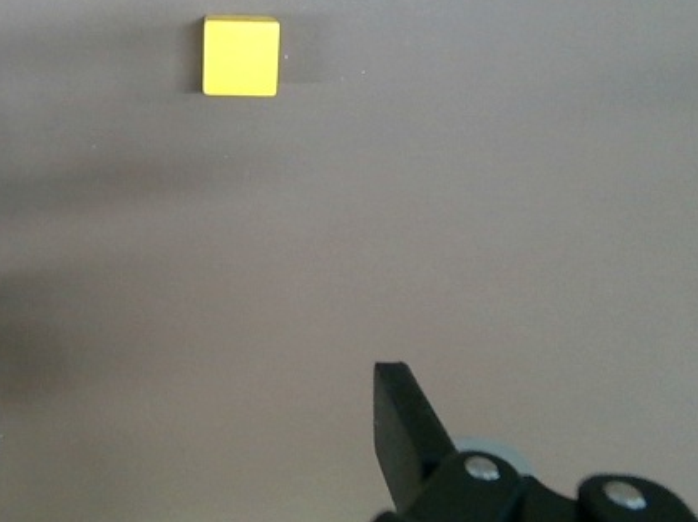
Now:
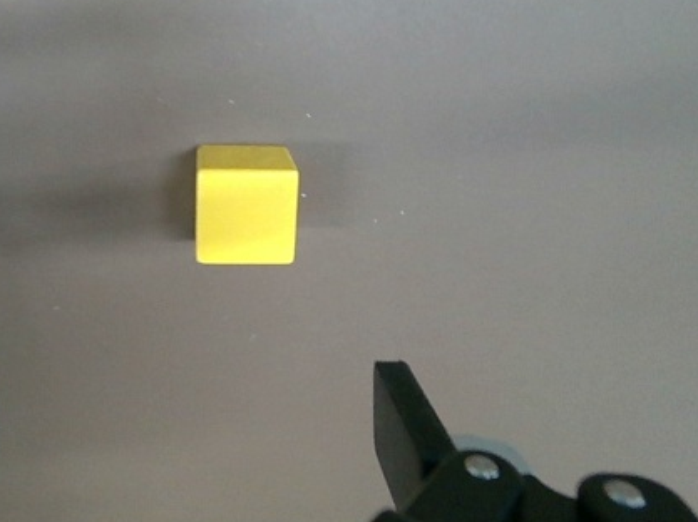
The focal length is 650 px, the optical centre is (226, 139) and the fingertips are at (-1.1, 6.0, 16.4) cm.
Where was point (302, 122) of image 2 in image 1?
out of view
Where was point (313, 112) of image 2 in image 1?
out of view
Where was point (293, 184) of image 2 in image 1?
[275, 33]
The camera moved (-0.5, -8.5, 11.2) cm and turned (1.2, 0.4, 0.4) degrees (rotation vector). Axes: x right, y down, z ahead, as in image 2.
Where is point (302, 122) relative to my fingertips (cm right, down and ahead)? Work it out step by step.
Match in image 1: out of view, so can't triangulate
Estimated depth ≈ 36.8 cm
Right of the camera = (x - centre x) · depth / focal length = (302 - 226) · 36.8 / 650 = 4.3 cm
Down from the camera = (y - centre y) · depth / focal length = (122 - 139) · 36.8 / 650 = -1.0 cm
From the fingertips = (right, down, depth) - fingertips = (4.3, -1.0, 36.8) - (-1.1, 6.0, 16.4) = (5.4, -7.0, 20.4) cm
Would closing now pinch that exact spot? no
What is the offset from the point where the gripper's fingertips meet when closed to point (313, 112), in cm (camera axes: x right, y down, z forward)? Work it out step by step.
Match in image 1: out of view, so can't triangulate
Estimated depth ≈ 36.7 cm
Right of the camera = (x - centre x) · depth / focal length = (313 - 226) · 36.7 / 650 = 4.9 cm
Down from the camera = (y - centre y) · depth / focal length = (112 - 139) · 36.7 / 650 = -1.5 cm
From the fingertips = (right, down, depth) - fingertips = (4.9, -1.5, 36.7) - (-1.1, 6.0, 16.4) = (6.0, -7.5, 20.3) cm
Would closing now pinch that exact spot? no
